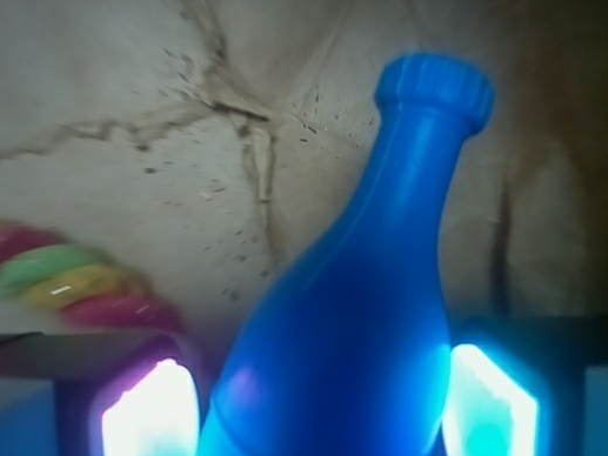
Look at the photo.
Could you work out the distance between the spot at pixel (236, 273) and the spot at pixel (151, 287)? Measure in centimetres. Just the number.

2.5

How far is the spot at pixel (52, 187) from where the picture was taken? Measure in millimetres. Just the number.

105

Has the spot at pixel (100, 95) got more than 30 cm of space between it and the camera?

no

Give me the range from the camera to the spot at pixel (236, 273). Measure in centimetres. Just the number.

11.2

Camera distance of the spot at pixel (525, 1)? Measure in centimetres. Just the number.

10.4

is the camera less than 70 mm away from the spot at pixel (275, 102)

no

